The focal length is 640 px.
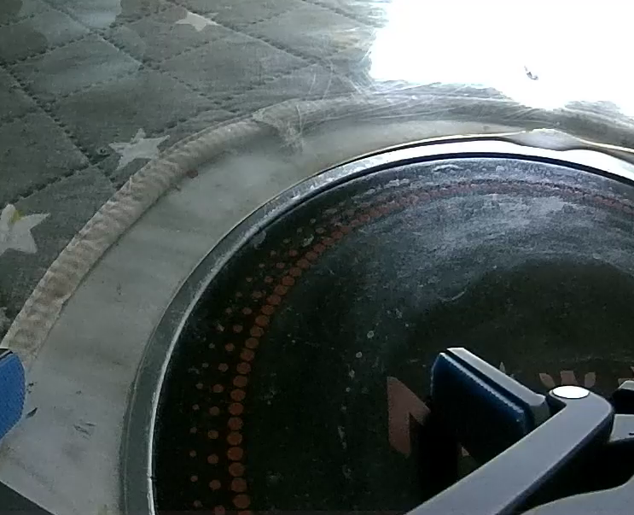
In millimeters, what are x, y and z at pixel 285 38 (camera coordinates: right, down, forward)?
(-14, -107, 299)

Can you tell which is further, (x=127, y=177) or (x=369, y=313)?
(x=127, y=177)

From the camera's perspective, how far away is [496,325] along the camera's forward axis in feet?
0.587

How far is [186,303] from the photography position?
0.584 feet

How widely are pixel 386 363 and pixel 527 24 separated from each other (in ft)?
0.812

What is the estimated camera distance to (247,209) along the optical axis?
0.688 feet

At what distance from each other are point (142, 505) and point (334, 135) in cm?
15.8

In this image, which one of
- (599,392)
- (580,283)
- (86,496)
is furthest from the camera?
(580,283)

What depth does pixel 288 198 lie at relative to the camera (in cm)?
21.4

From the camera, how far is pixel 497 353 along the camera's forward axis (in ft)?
0.565

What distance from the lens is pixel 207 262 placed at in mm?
190

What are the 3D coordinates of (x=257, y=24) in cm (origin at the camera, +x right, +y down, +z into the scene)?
(-2.9, -11.9, 31.0)

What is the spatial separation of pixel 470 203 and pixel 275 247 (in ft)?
0.235

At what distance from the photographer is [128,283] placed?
181mm

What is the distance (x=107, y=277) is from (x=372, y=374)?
82mm

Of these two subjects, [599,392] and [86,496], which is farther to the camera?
[599,392]

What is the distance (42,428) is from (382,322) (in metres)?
0.095

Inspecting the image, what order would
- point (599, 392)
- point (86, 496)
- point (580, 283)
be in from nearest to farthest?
point (86, 496) → point (599, 392) → point (580, 283)

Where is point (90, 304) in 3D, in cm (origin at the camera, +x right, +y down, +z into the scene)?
(-6.4, 1.4, 17.4)

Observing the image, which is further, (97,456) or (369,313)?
(369,313)

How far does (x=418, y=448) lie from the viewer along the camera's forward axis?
150mm

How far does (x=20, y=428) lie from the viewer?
14.2cm
